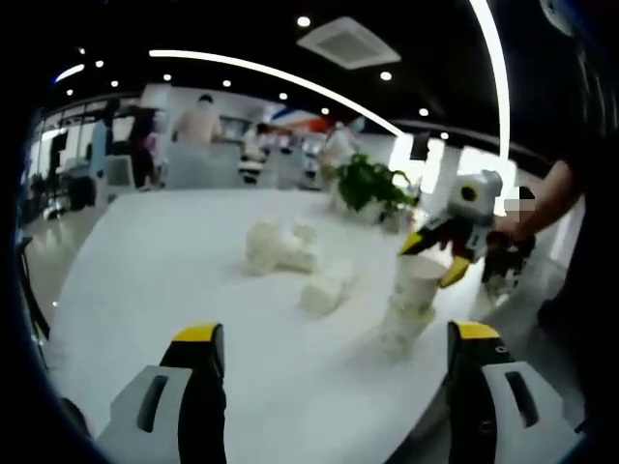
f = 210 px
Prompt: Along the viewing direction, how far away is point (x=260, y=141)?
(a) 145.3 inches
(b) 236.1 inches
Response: (a)

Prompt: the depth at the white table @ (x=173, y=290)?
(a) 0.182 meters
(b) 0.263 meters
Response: (b)

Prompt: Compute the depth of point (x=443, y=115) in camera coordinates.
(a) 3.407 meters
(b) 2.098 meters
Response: (a)

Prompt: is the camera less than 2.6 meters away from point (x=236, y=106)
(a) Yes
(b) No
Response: (b)

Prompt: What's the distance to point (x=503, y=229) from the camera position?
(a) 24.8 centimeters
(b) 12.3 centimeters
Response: (a)

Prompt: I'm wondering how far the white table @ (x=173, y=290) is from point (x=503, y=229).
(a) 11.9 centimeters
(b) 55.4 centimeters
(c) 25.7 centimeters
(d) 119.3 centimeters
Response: (b)

